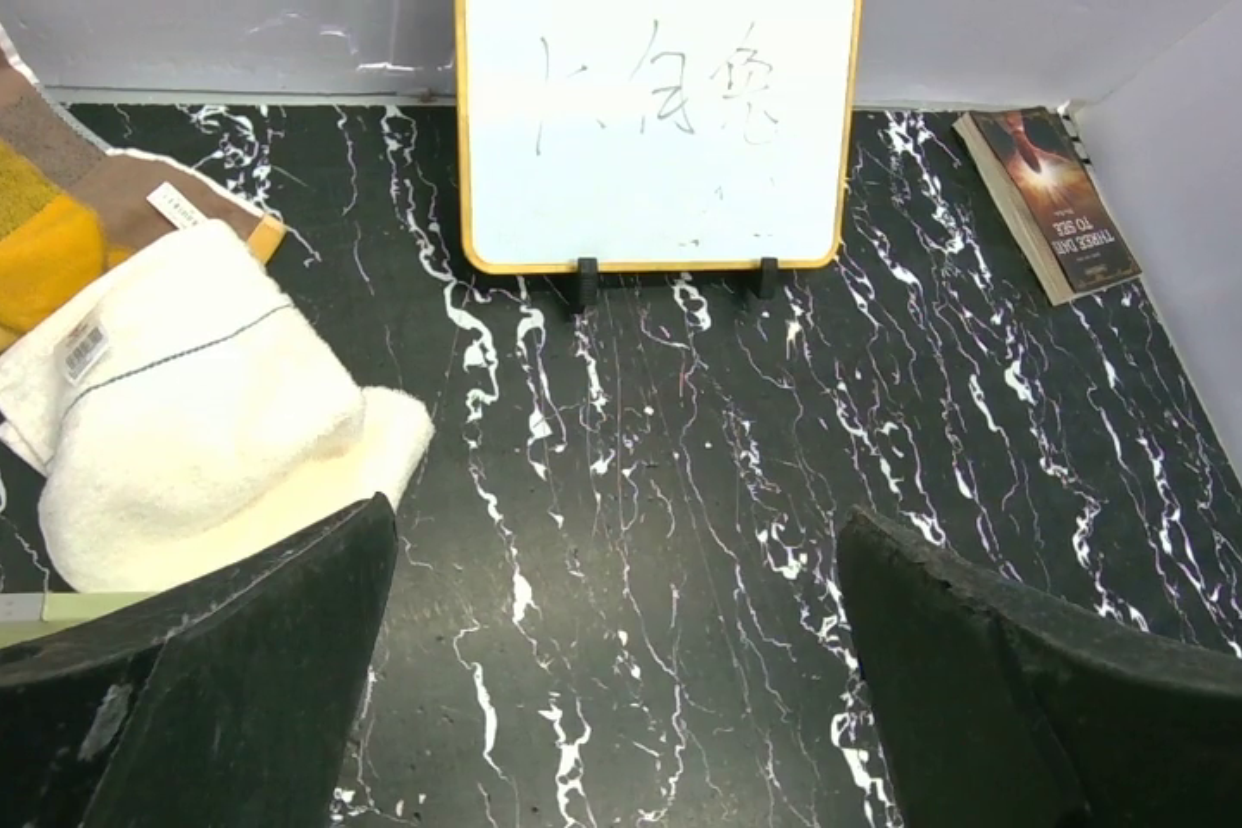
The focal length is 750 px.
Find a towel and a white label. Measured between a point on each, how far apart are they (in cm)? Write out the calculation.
Towel: at (200, 430), depth ≈ 36.6 cm
White label: at (83, 345), depth ≈ 36.8 cm
Gap in the image plane ≈ 7.4 cm
Depth gap = 36.8 - 36.6 = 0.2 cm
Distance = sqrt(gap in the image plane^2 + depth gap^2) = sqrt(7.4^2 + 0.2^2) = 7.4 cm
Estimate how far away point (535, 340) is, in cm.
50.7
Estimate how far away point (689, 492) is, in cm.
51.0
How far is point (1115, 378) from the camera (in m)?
0.707
